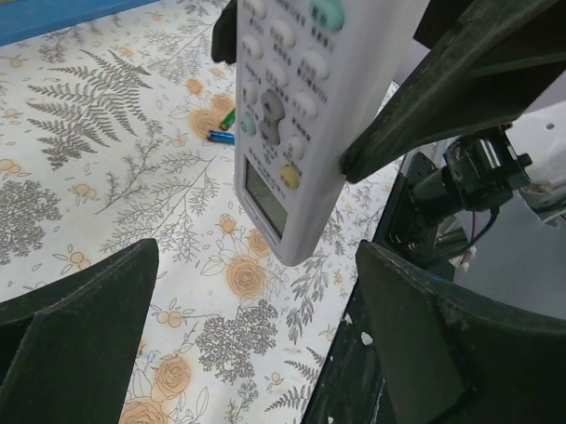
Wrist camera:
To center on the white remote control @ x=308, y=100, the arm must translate right.
